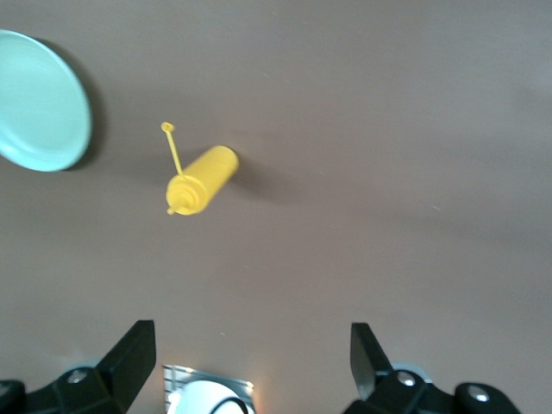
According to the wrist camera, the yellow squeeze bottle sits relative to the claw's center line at 0.057 metres up.
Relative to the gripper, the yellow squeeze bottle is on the left.
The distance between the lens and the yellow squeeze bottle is 0.364 metres.
